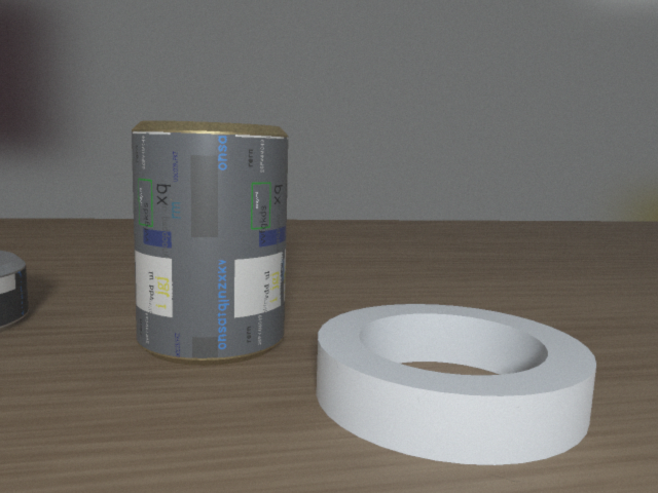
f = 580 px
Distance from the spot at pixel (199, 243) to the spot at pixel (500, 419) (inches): 5.6 inches
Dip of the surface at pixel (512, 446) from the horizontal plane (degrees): 90 deg
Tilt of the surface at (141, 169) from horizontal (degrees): 90 deg
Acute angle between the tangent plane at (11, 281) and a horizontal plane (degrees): 90 deg
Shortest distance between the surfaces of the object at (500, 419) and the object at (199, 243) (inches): 1.2 inches
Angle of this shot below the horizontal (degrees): 10 deg
